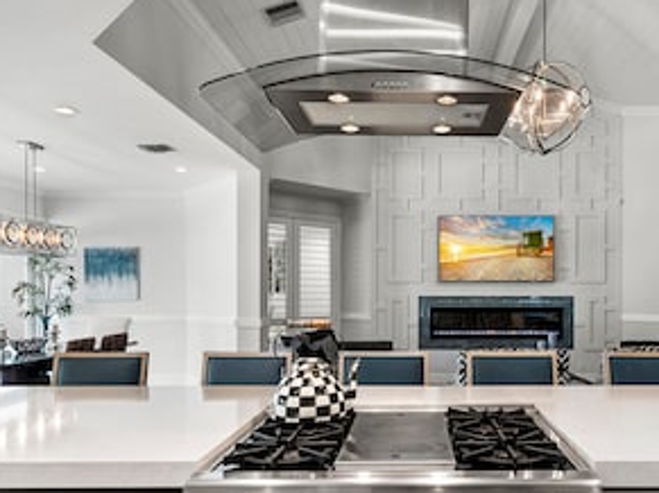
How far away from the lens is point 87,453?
4.72ft

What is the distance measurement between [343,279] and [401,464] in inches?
257

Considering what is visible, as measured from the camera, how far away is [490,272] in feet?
24.3

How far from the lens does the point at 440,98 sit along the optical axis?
64.3 inches

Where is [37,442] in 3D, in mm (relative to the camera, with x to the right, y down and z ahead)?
(-695, 474, 1554)

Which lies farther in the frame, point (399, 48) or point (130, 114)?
point (130, 114)

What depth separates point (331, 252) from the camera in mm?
7843

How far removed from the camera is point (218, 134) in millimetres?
4935

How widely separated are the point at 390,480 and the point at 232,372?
1446mm

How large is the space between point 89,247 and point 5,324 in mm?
1283

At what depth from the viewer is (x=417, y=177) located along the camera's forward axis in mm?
7687

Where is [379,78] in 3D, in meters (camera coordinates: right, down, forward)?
(0.12, -0.40, 1.56)

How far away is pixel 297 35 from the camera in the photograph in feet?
14.9

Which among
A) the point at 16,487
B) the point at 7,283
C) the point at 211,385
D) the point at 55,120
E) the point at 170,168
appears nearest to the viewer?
the point at 16,487

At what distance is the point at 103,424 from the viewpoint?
1.77m

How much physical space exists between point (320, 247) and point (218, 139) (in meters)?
2.98

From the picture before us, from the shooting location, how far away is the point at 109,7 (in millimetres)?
2803

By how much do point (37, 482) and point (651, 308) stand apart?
7006mm

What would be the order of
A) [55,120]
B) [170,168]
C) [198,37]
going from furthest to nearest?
[170,168] > [55,120] > [198,37]

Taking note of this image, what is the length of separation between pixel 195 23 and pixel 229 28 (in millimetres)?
314

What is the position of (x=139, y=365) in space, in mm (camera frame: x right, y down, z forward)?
(-772, 495, 2654)

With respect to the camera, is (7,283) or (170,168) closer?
(170,168)
